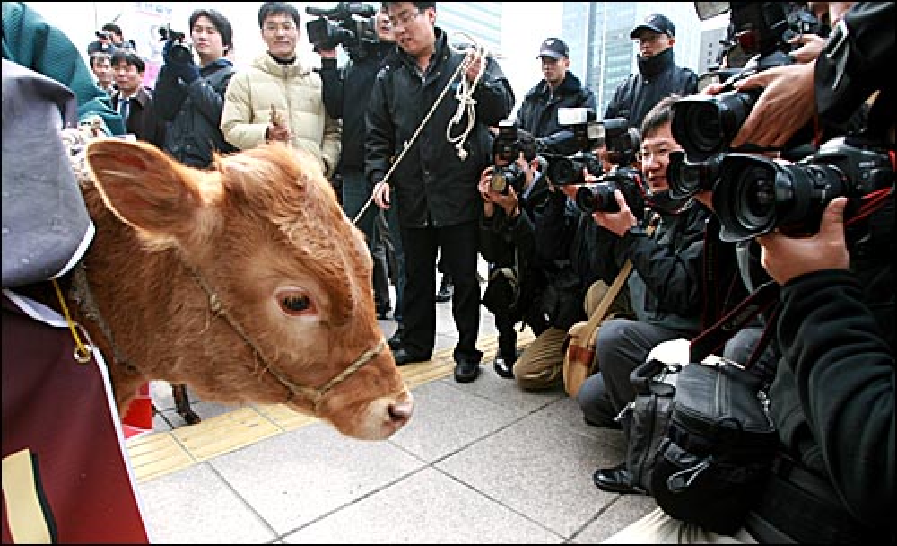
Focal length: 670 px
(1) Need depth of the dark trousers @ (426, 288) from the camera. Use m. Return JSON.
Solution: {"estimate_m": 2.93}
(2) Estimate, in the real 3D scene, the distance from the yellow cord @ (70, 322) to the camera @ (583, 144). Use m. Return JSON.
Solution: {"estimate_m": 1.87}
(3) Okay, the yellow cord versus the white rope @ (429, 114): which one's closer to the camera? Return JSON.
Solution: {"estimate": "yellow cord"}
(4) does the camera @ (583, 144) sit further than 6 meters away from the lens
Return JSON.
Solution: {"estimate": false}
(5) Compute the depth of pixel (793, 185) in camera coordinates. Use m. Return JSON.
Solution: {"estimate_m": 1.14}
